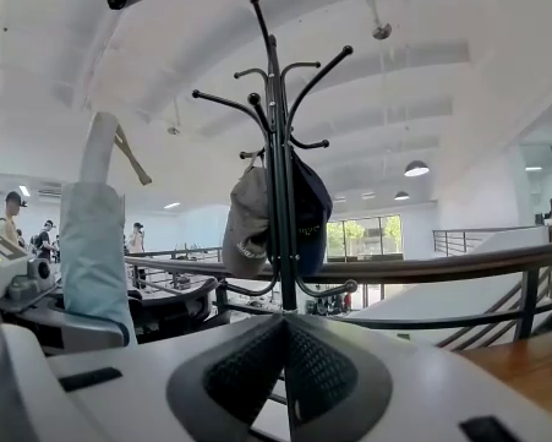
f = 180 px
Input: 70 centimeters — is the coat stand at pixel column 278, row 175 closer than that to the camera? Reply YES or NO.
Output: YES
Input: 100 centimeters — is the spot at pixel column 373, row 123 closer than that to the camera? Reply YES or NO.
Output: NO
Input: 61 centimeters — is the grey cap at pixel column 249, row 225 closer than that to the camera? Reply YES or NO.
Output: YES
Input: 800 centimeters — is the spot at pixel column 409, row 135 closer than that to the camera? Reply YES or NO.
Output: YES
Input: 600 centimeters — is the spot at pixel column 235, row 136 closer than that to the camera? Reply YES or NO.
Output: YES
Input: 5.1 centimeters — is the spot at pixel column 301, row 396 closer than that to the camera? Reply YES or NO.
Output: NO
